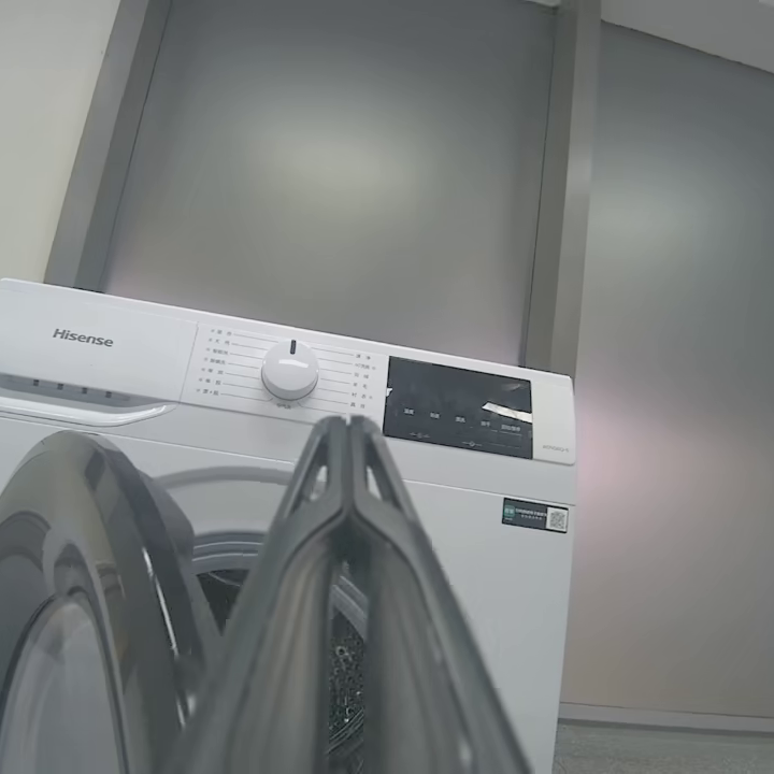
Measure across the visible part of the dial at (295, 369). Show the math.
Actual size ~ 5.3 cm
Opposite edges: (262, 380), (317, 362)
Apparent size = sqrt((317 - 262)**2 + (380 - 362)**2) = 58 px
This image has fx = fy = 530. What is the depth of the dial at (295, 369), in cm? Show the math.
Depth = focal length * actual size / apparent size = 530 * 5.3 / 58 = 48.4 cm
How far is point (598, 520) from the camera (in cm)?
145.6
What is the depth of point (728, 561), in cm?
149.4
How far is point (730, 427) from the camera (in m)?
1.557
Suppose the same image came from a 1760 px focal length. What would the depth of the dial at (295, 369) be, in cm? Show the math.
Depth = focal length * actual size / apparent size = 1760 * 5.3 / 58 = 160.8 cm
